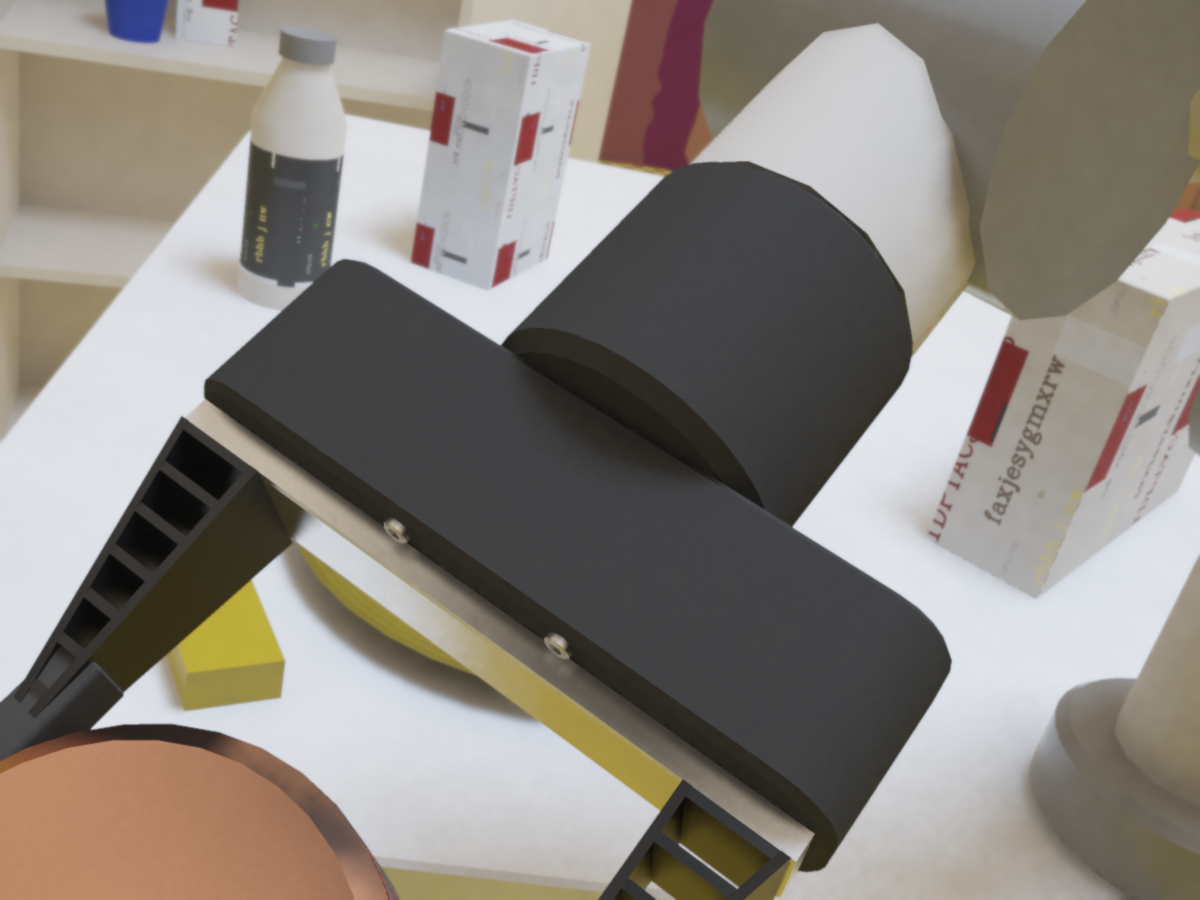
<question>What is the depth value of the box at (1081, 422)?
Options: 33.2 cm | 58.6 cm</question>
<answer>58.6 cm</answer>
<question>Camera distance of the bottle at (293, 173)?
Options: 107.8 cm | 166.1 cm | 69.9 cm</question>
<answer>69.9 cm</answer>
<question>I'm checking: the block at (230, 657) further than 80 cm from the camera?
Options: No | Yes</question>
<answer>No</answer>
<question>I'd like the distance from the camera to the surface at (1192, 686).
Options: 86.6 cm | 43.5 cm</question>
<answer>43.5 cm</answer>
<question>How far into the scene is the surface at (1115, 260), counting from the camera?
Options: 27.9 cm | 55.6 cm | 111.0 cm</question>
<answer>27.9 cm</answer>
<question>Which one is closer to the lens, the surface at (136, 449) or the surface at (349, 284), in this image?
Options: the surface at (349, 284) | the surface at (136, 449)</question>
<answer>the surface at (349, 284)</answer>
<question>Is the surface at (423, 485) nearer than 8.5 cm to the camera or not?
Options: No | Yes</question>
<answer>No</answer>
